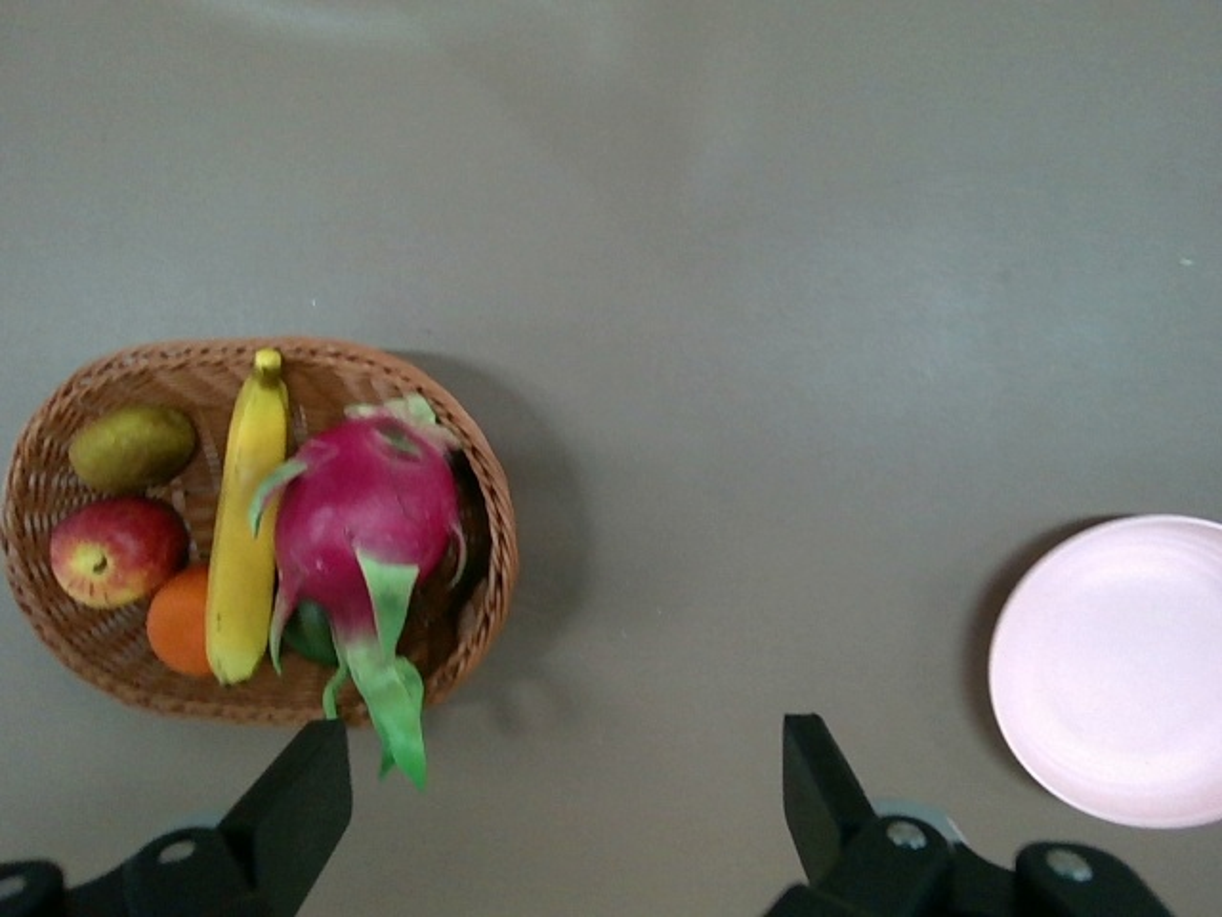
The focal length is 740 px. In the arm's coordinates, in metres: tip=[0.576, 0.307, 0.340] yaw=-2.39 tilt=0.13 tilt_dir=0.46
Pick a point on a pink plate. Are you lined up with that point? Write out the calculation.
Pink plate: pixel (1104, 658)
Spot straight below the gripper: (658, 511)
Error right in the image: about 0.284 m
Error up in the image: about -0.093 m
Image right, in the arm's axes = (cos(yaw), sin(yaw)) = (cos(-2.39), sin(-2.39)) = (-0.731, -0.683)
Image up, in the arm's axes = (-sin(yaw), cos(yaw)) = (0.683, -0.731)
Move = error right * image right + error up * image up = 0.284 * (-0.731, -0.683) + (-0.093) * (0.683, -0.731) = (-0.271, -0.126) m
New position = tip + move = (0.576, 0.307) + (-0.271, -0.126) = (0.305, 0.181) m
Distance to move = sqrt((-0.271)^2 + (-0.126)^2) = 0.299 m
Lined up (within 0.02 m)? 0.299 >= 0.02, so no
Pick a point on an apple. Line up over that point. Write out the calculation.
Apple: pixel (121, 545)
Spot straight below the gripper: (658, 511)
Error right in the image: about -0.337 m
Error up in the image: about -0.014 m
Image right, in the arm's axes = (cos(yaw), sin(yaw)) = (cos(-2.39), sin(-2.39)) = (-0.731, -0.683)
Image up, in the arm's axes = (-sin(yaw), cos(yaw)) = (0.683, -0.731)
Move = error right * image right + error up * image up = -0.337 * (-0.731, -0.683) + (-0.014) * (0.683, -0.731) = (0.237, 0.240) m
New position = tip + move = (0.576, 0.307) + (0.237, 0.240) = (0.813, 0.547) m
Distance to move = sqrt(0.237^2 + 0.240^2) = 0.337 m
Lined up before moving (within 0.02 m)? 0.337 >= 0.02, so no
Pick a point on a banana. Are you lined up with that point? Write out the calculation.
Banana: pixel (256, 447)
Spot straight below the gripper: (658, 511)
Error right in the image: about -0.242 m
Error up in the image: about 0.048 m
Image right, in the arm's axes = (cos(yaw), sin(yaw)) = (cos(-2.39), sin(-2.39)) = (-0.731, -0.683)
Image up, in the arm's axes = (-sin(yaw), cos(yaw)) = (0.683, -0.731)
Move = error right * image right + error up * image up = -0.242 * (-0.731, -0.683) + 0.048 * (0.683, -0.731) = (0.210, 0.130) m
New position = tip + move = (0.576, 0.307) + (0.210, 0.130) = (0.786, 0.437) m
Distance to move = sqrt(0.210^2 + 0.130^2) = 0.247 m
Lined up (within 0.02 m)? 0.247 >= 0.02, so no
